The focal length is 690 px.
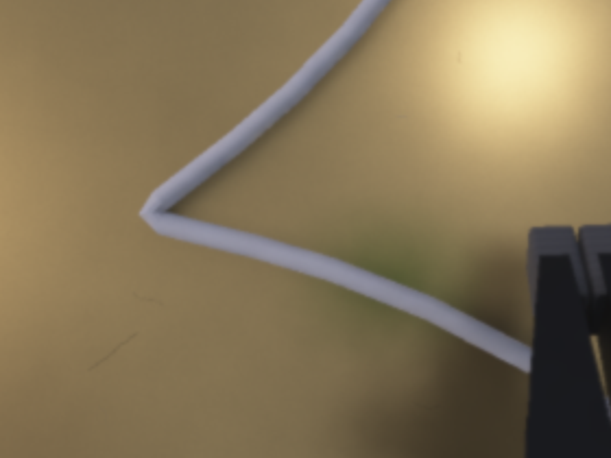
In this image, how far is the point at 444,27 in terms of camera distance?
0.166 m

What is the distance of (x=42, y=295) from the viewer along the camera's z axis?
17.3 cm

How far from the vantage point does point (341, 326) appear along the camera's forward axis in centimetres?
16.4

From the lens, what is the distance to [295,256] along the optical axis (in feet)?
0.530

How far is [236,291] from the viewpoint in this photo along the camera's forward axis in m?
0.168

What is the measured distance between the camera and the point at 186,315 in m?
0.169

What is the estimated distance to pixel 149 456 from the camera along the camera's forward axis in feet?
0.551
